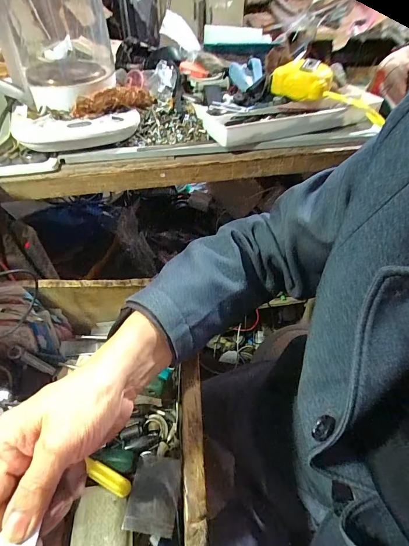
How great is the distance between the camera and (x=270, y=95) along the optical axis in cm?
49.7

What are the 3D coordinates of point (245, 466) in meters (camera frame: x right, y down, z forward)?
(0.063, 0.298, 0.508)

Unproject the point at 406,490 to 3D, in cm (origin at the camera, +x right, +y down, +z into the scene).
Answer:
(16.5, 17.7, 27.0)

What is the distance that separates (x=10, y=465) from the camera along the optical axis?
0.721 feet

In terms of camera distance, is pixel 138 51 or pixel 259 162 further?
pixel 138 51

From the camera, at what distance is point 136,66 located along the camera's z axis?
1.721ft

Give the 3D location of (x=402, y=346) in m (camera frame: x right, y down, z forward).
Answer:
(0.141, 0.052, 0.235)

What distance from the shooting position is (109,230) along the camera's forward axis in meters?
0.741

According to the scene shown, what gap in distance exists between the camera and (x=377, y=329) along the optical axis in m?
0.238

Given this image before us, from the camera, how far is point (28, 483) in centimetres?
21.6

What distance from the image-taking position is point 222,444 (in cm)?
53.7

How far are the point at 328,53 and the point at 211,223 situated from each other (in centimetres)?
171.3

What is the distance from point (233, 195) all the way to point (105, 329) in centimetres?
45.5

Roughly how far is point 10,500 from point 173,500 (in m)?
0.185

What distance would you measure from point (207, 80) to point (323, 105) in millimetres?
182

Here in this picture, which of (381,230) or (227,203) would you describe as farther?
(227,203)

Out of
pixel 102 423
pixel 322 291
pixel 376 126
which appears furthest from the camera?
pixel 376 126

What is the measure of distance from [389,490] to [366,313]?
161mm

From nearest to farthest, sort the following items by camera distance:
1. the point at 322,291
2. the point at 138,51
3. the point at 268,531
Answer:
the point at 322,291 < the point at 268,531 < the point at 138,51

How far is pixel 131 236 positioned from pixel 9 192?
0.341 metres

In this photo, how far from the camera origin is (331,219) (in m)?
0.310

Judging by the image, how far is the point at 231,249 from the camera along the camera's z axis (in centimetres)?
37.6

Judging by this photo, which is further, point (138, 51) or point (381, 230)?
point (138, 51)
